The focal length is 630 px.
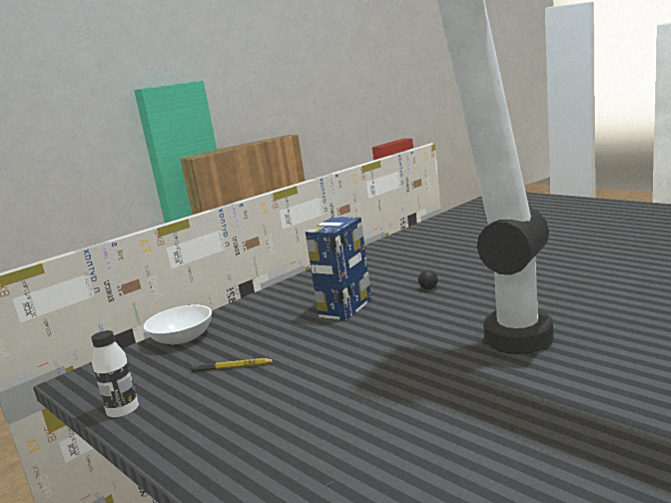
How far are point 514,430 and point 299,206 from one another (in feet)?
3.513

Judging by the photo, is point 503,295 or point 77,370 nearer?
point 503,295

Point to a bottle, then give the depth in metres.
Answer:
[113,375], 0.936 metres

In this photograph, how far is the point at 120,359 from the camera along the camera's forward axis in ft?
3.083

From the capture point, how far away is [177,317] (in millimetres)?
1237

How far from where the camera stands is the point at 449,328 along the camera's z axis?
42.12 inches

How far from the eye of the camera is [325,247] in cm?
113.3

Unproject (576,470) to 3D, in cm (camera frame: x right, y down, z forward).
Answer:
(27.0, 24.6, 68.8)

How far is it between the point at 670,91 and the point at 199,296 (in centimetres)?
161.3

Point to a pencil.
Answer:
(231,364)

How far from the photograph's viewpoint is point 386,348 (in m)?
1.034

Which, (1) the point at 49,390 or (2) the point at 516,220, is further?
(1) the point at 49,390

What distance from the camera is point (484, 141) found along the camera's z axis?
2.917 ft

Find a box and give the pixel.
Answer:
(338,266)

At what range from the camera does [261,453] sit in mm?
812

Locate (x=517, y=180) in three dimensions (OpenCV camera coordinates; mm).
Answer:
(266, -104, 903)

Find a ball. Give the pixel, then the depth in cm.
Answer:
[427, 279], 122.7 cm

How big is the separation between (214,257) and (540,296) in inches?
31.80

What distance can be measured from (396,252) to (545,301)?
0.452 meters

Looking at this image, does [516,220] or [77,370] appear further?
[77,370]

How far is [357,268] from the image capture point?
3.900 feet
